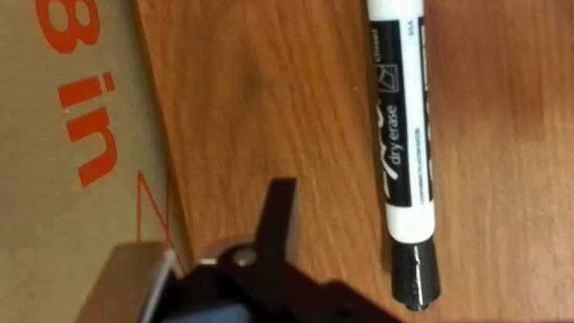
Query: Please identify which of point column 132, row 206 and point column 368, row 321 is nearest the camera.
A: point column 132, row 206
B: point column 368, row 321
Result: B: point column 368, row 321
Query: How far is point column 195, row 141 from point column 368, row 321?
A: 0.150 m
B: 0.277 m
Result: A: 0.150 m
Query: depth from camera for point column 61, row 176
A: 0.308 m
B: 0.181 m
Result: B: 0.181 m
Query: When you look at this picture and think about how far things are from the camera, which would you say is nearer, point column 195, row 141 or point column 470, row 39?
A: point column 470, row 39
B: point column 195, row 141
Result: A: point column 470, row 39
Query: From where this photo was taken, how far away is point column 94, row 11?
A: 0.123 m
B: 0.044 m
C: 0.074 m
D: 0.206 m
Result: D: 0.206 m
